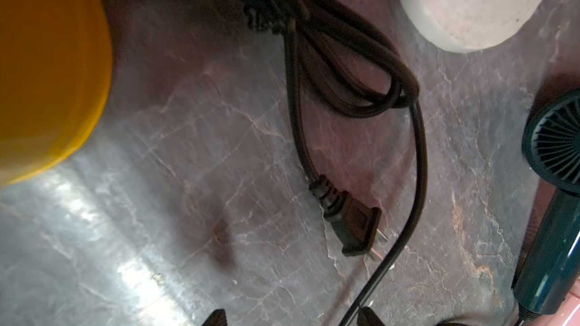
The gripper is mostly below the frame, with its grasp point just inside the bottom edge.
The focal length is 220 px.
Q: Distance from the end of the fingers to the plug at pixel (x=354, y=219), please. (Unit: centimetres)
A: 5.2 centimetres
